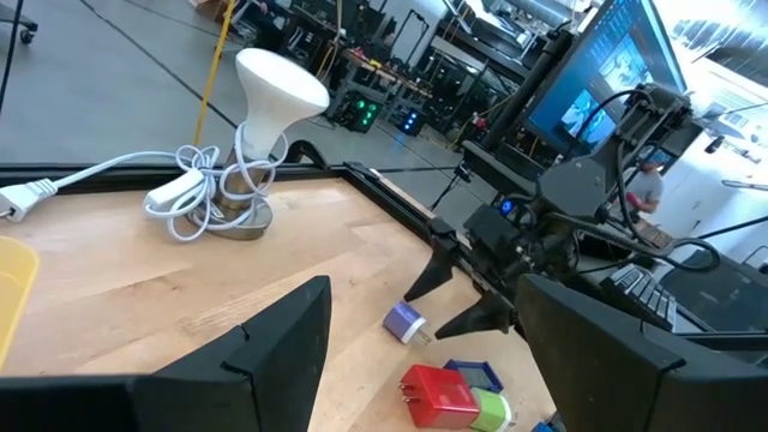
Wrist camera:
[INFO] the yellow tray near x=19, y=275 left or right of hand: left
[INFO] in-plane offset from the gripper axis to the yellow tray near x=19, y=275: left: 18 cm; down: 3 cm
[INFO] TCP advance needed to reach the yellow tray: 7 cm
